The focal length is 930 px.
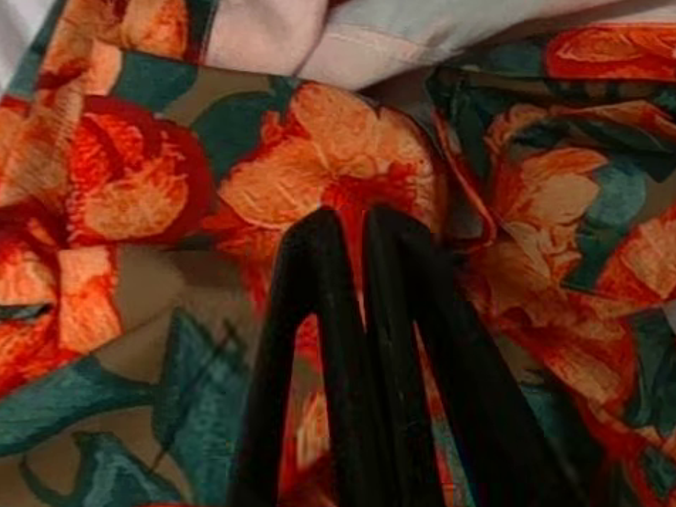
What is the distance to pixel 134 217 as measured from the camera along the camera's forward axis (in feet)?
0.888

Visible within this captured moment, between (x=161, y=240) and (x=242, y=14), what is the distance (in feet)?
0.259

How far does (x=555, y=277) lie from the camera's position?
1.213 ft

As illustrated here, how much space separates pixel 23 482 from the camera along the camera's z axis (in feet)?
0.786

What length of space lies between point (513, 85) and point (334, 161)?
0.255 ft

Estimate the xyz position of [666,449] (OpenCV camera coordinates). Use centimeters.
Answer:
(13.0, 7.9, 37.7)

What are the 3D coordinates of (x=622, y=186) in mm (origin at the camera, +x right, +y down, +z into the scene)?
(109, -26, 367)

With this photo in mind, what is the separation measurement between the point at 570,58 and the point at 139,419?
0.584 ft

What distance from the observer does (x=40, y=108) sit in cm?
31.4

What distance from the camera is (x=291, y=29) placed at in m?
0.295

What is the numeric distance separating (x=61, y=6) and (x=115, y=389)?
16.6 centimetres

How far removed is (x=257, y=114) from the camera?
28.8 centimetres

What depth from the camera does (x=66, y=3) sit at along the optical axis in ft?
1.105

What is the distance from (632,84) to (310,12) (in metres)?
0.112

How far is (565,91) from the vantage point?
0.323 m

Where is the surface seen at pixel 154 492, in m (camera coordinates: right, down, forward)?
(-0.051, 0.065, 0.247)

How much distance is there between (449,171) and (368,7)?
6.6 centimetres

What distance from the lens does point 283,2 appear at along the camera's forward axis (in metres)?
0.295
